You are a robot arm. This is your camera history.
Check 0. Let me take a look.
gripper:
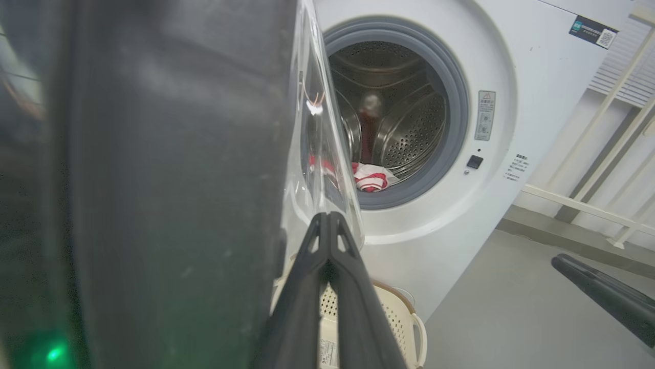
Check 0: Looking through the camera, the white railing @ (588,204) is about 1.28 metres away.
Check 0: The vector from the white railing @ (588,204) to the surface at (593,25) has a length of 1.45 metres.
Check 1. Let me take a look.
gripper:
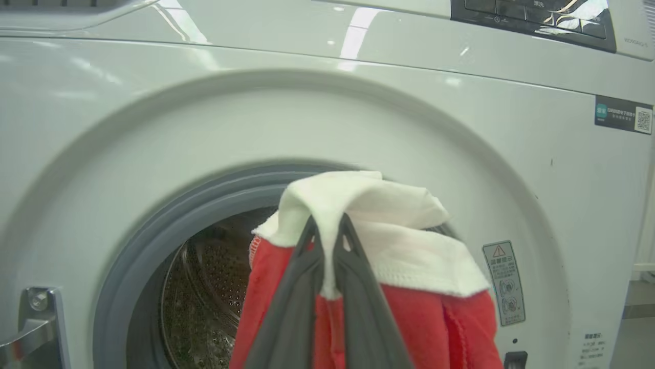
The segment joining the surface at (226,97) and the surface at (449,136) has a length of 0.16 metres.
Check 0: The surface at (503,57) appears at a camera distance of 0.36 metres.
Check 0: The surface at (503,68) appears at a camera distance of 0.36 metres.
